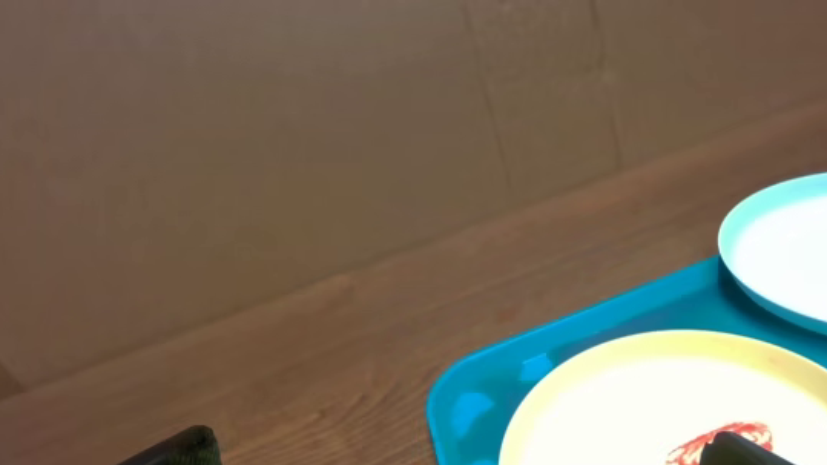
1. In image coordinates, is the end effector's position right of the yellow-green plate located at (x=614, y=438)?
No.
2. In the wrist camera image, does the tray located at (x=476, y=405) need to be moved right or left to be at the yellow-green plate located at (x=614, y=438)?
Right.
3. Is 83 millimeters forward too far, in the sense that the gripper's fingertips would go past the yellow-green plate located at (x=614, y=438)?
No.
4. If the gripper moves 100 millimeters forward, will its fingertips overshoot the tray located at (x=476, y=405)?
No.
